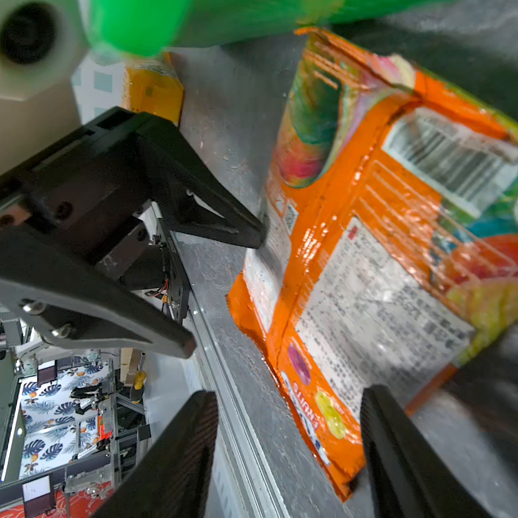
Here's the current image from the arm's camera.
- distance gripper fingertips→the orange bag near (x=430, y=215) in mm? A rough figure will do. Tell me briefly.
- About 71 mm straight-line.
